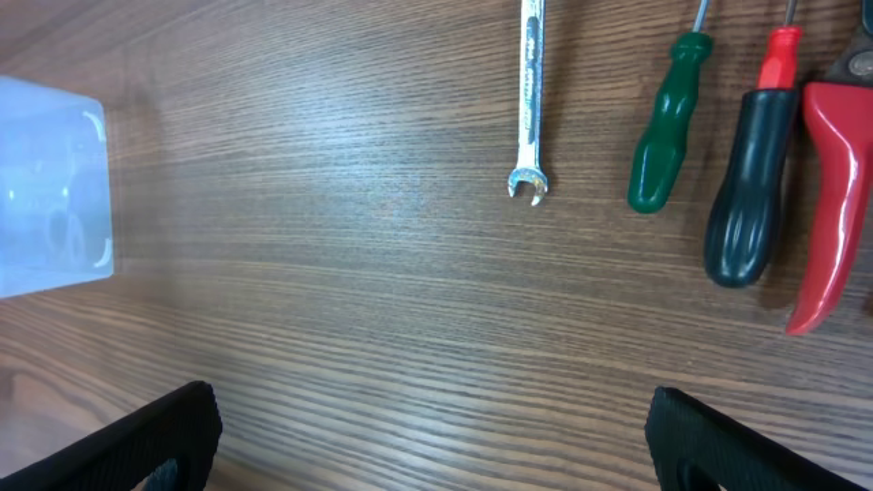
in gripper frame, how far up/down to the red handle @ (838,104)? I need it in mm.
51 mm up
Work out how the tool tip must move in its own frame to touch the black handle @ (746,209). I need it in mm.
119 mm right, 14 mm up and 87 mm forward
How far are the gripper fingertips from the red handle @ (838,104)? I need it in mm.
179 mm
